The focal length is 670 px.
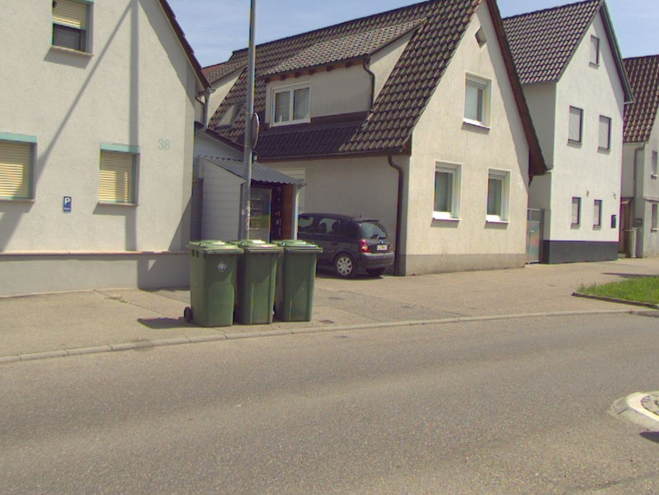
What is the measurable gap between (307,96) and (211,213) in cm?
828

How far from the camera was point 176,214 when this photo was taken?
11955mm

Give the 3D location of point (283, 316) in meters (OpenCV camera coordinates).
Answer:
(-0.63, 0.89, 9.08)

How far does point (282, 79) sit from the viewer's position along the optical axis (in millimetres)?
20289

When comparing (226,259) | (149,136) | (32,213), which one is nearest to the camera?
(226,259)

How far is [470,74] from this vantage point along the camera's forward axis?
63.1 feet

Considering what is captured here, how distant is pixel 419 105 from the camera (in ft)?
57.1

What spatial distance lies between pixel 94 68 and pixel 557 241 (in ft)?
59.9

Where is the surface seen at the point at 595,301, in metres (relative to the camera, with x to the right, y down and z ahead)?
(4.49, 0.87, 12.33)

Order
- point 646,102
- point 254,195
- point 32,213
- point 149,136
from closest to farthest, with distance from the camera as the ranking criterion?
point 32,213
point 149,136
point 254,195
point 646,102

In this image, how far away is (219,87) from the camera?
23.8 metres

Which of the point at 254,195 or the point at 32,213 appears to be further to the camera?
the point at 254,195

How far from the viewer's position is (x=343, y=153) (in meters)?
18.3

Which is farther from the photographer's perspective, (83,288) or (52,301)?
(83,288)

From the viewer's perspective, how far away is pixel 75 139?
10.3m

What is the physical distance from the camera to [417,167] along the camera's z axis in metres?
17.4

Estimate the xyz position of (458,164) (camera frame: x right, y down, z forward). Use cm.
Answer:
(345, -218, 1886)

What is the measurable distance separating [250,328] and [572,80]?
65.5 feet

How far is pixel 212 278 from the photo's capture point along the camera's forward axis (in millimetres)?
8559

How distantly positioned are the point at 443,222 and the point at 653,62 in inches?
767

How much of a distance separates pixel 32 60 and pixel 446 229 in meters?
12.0

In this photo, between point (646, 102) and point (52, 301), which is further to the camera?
point (646, 102)

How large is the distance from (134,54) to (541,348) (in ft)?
25.5
